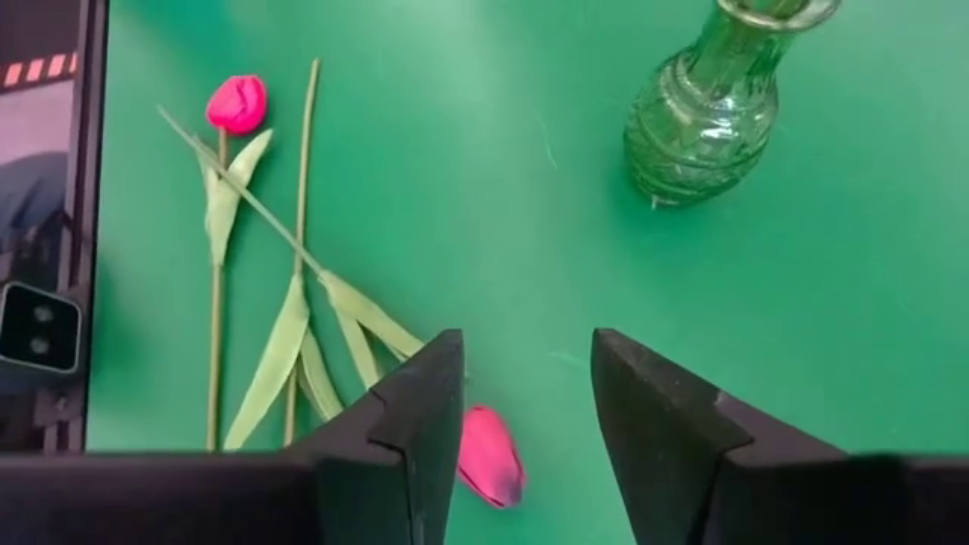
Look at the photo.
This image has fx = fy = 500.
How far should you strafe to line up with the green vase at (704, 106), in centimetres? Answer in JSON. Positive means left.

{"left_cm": -9.6}

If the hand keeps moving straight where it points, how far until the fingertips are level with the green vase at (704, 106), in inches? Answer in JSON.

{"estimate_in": 6.0}

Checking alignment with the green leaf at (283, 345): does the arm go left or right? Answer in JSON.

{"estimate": "left"}

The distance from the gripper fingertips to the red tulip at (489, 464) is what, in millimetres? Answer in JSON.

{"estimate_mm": 135}

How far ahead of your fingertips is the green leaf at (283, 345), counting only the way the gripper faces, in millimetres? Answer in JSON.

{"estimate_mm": 138}

